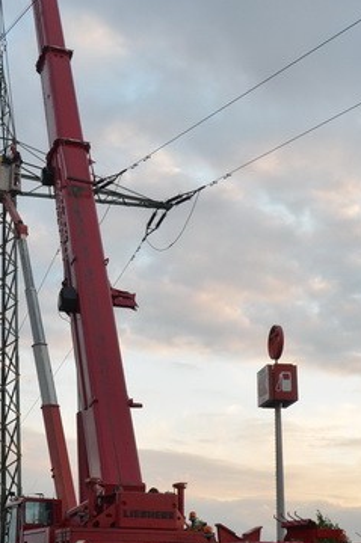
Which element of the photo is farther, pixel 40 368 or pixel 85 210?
pixel 40 368

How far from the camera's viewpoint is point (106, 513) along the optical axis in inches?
582

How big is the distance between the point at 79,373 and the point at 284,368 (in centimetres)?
338

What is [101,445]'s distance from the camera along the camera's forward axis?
1505cm

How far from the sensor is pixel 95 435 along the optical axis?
15.2 metres

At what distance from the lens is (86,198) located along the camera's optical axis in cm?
1733

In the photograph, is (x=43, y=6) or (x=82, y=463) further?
(x=43, y=6)

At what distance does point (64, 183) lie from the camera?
17.4 m

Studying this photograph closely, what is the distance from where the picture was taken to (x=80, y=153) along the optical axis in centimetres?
1781

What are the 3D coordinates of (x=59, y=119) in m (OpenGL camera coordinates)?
(-2.10, 2.64, -18.14)

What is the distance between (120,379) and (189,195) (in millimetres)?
6399

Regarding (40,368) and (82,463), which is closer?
(82,463)

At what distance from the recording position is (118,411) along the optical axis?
15303 mm

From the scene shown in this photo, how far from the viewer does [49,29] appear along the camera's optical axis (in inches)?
751

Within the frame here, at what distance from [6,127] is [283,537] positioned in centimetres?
1910

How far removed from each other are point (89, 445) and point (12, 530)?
3.17 meters

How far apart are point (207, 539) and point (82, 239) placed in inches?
196

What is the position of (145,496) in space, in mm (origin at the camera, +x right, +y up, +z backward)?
(-493, -3156, -14814)

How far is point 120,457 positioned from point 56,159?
17.9 ft

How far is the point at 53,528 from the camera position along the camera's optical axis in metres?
15.7

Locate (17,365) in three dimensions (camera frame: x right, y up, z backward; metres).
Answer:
(-4.72, -2.73, -30.27)
